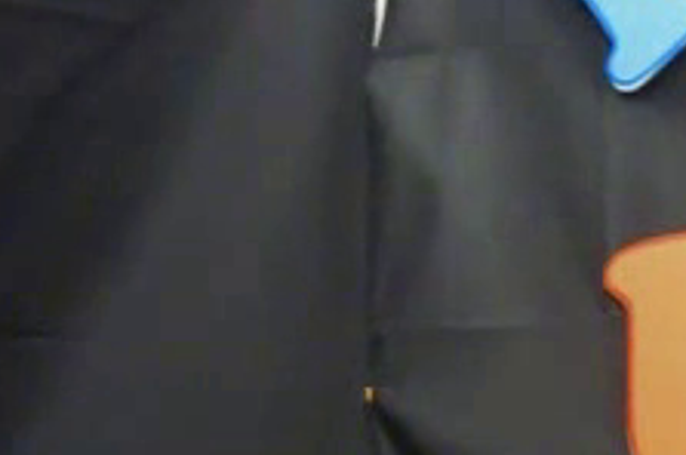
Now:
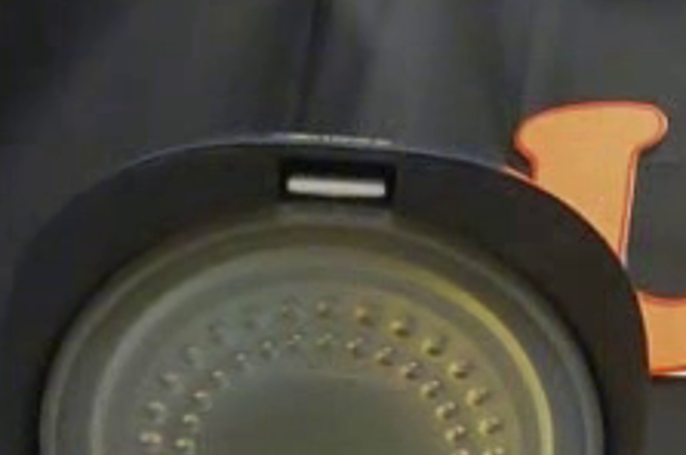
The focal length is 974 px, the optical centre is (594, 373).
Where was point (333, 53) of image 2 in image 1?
[396, 191]
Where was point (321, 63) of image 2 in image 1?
[385, 202]
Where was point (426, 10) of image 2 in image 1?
[486, 135]
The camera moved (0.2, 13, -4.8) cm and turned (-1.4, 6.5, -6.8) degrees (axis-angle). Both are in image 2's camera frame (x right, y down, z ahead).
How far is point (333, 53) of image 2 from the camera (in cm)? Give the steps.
In image 1: (396, 191)
Lens distortion: too large to triangulate
Depth by eye ≈ 101.7 cm
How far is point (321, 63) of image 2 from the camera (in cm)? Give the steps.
In image 1: (385, 202)
Lens distortion: too large to triangulate
Depth by eye ≈ 102.1 cm
